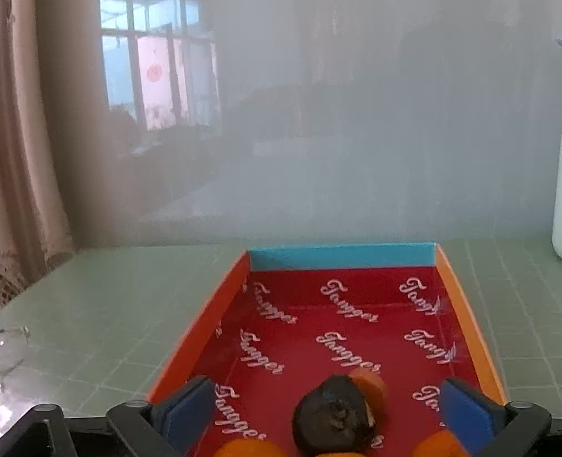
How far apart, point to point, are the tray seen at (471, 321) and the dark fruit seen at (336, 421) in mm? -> about 96 mm
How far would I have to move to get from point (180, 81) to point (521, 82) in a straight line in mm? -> about 446 mm
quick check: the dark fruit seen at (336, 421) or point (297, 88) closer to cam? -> the dark fruit seen at (336, 421)
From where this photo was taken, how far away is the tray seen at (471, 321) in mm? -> about 215 mm
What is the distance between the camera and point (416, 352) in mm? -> about 281 mm
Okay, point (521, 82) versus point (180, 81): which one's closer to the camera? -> point (521, 82)
